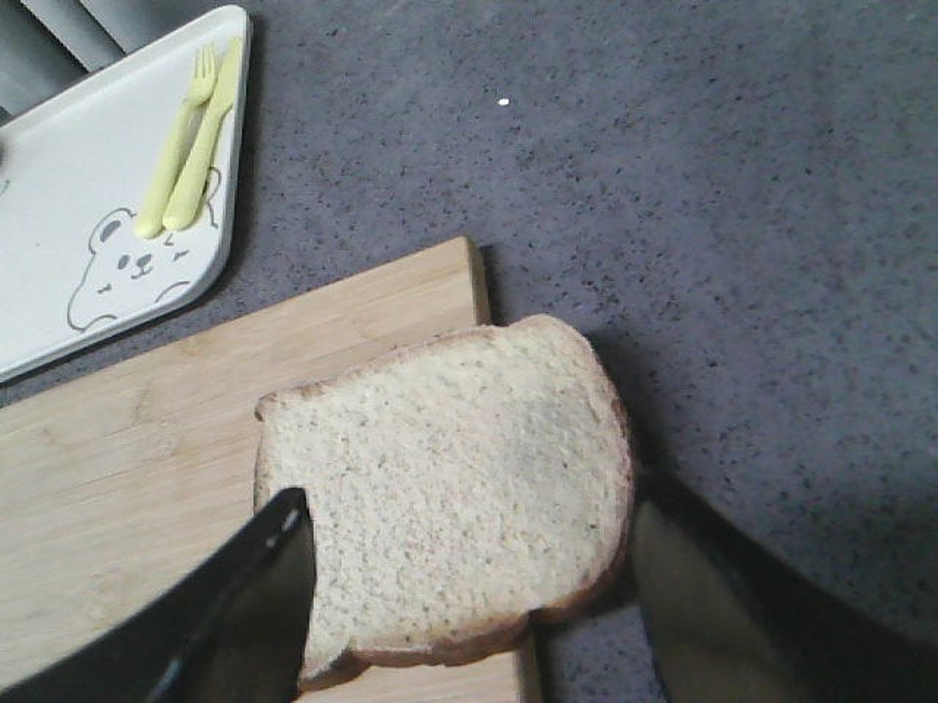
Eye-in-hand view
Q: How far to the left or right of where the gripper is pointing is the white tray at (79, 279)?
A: Left: 9.6in
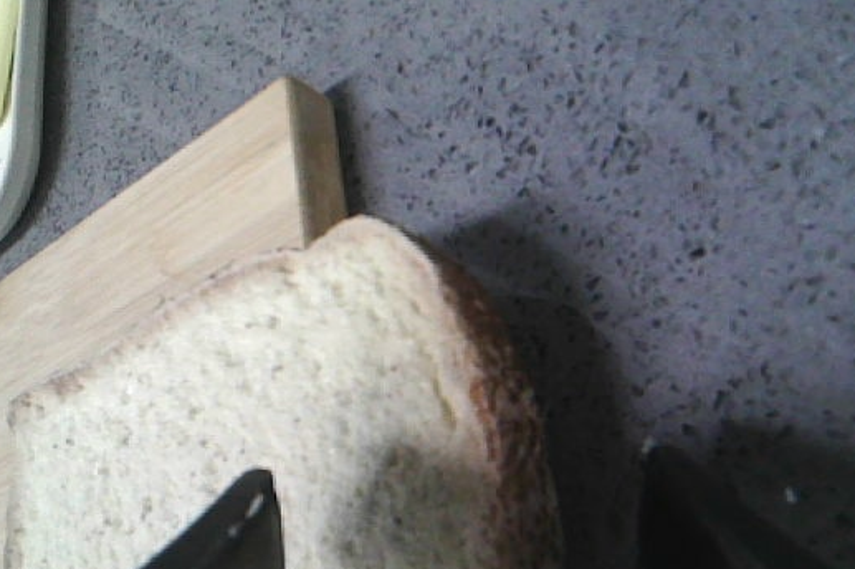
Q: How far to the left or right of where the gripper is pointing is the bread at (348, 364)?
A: Left: 0.8in
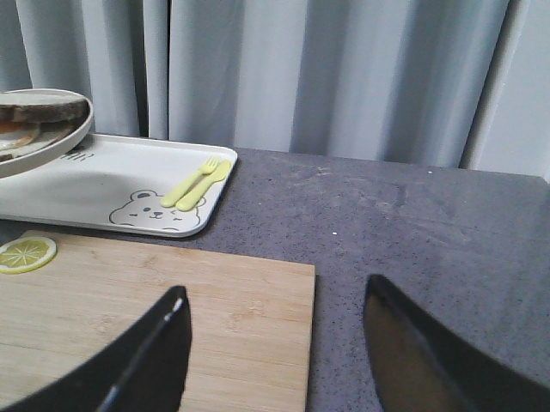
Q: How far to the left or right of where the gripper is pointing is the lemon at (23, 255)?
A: Left: 10.2in
